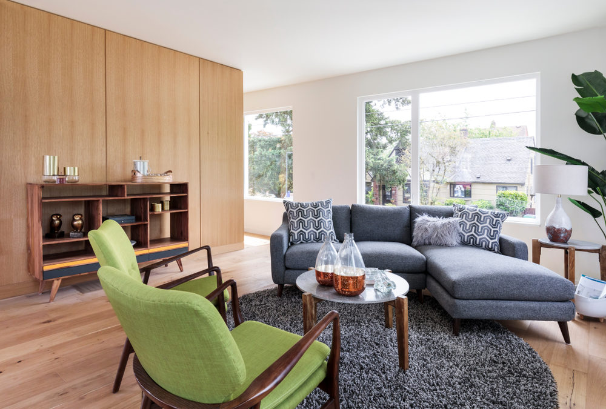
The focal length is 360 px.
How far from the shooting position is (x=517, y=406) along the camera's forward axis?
70.3 inches

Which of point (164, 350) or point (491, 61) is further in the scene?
point (491, 61)

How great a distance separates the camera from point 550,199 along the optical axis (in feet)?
13.8

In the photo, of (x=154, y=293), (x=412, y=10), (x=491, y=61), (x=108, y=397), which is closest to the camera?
(x=154, y=293)

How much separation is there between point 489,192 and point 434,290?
234cm

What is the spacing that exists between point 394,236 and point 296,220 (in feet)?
3.54

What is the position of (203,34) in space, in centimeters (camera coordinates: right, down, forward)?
(-113, -194, 411)

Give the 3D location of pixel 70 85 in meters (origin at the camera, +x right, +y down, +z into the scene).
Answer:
(-2.40, -1.23, 3.73)

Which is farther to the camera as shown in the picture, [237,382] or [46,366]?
[46,366]

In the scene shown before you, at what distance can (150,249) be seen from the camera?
4.01 m

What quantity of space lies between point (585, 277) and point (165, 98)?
4.84 m

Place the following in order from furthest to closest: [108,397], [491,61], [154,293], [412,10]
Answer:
1. [491,61]
2. [412,10]
3. [108,397]
4. [154,293]

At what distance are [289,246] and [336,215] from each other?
0.75 metres

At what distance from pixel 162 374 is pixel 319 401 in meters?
0.99

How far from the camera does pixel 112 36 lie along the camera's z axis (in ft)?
13.3

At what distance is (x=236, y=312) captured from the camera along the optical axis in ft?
6.69

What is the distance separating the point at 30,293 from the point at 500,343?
164 inches

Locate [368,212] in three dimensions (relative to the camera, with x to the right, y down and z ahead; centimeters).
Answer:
(72, 9, 401)

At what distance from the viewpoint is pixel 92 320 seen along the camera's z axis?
2910 mm

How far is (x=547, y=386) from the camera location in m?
1.95

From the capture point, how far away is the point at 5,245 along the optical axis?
134 inches

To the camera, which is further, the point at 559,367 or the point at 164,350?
the point at 559,367

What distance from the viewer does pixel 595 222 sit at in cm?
388
